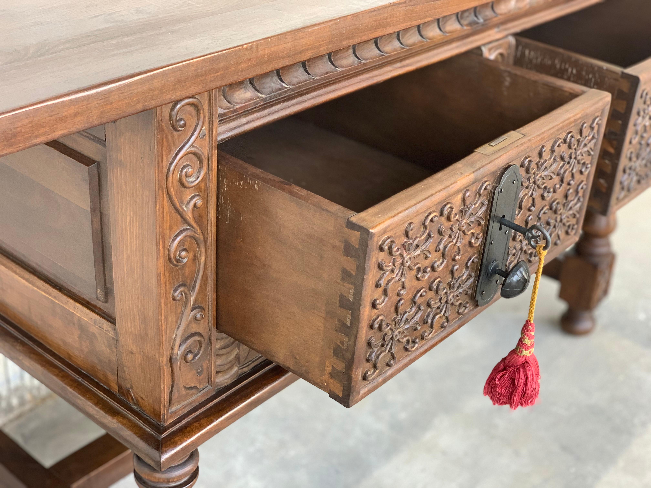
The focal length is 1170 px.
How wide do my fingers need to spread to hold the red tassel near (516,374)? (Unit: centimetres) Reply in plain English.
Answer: To fit around the red tassel near (516,374), the fingers should spread 4.8 cm.
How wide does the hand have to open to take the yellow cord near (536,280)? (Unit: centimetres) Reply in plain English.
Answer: The physical width of the yellow cord near (536,280) comes out to 0.6 cm.
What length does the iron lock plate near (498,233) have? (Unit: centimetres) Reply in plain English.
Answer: Taking its longest dimension, the iron lock plate near (498,233) measures about 14.0 cm.
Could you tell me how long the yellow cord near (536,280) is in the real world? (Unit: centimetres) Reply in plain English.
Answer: Physically, the yellow cord near (536,280) is about 7.9 cm in length.
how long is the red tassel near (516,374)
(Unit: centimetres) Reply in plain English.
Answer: The actual length of the red tassel near (516,374) is close to 9.7 cm.
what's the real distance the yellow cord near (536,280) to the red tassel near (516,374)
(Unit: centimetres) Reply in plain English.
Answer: A straight line from the yellow cord near (536,280) to the red tassel near (516,374) would be 9.9 cm long.
